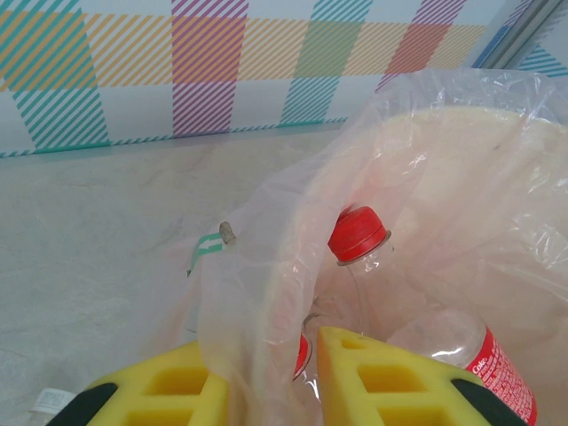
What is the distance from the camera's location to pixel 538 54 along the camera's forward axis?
2.014 feet

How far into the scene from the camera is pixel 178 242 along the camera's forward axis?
0.406 m

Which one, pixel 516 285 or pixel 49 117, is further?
pixel 49 117

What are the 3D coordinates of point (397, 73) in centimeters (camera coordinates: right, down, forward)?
(20.3, -24.3, 59.6)

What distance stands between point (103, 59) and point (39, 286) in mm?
253

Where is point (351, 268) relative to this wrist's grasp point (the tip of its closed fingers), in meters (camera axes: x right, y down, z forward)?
(0.038, -0.007, 0.091)

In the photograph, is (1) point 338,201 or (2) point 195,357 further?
(1) point 338,201

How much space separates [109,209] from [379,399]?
1.373 ft

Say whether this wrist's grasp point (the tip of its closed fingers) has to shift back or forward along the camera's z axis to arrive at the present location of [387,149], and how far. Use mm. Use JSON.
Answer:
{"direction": "forward", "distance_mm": 57}

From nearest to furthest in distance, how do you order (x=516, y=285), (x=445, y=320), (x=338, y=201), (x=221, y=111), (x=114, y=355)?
1. (x=338, y=201)
2. (x=445, y=320)
3. (x=516, y=285)
4. (x=114, y=355)
5. (x=221, y=111)

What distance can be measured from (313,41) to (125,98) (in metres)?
0.261

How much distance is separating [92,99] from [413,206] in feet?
1.304

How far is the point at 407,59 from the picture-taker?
0.579m

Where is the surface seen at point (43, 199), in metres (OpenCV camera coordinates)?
(-0.274, -0.017, 0.400)

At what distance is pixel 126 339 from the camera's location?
0.340m

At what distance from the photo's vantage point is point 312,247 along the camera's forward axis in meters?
0.090

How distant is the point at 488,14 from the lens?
568 mm

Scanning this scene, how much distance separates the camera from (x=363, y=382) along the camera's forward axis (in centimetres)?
6.8

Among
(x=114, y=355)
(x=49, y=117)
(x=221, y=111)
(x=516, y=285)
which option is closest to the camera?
(x=516, y=285)

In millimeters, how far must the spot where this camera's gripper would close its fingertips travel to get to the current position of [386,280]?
109

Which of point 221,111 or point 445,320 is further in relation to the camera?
point 221,111

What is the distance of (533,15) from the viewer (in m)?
0.581

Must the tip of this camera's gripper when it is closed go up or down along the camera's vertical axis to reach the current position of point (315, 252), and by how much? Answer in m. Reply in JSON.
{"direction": "up", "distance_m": 0.025}

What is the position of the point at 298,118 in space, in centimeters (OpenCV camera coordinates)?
(3.3, -16.3, 59.2)

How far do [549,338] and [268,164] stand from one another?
0.380 metres

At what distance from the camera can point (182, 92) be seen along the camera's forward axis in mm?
463

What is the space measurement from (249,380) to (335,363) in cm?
1.8
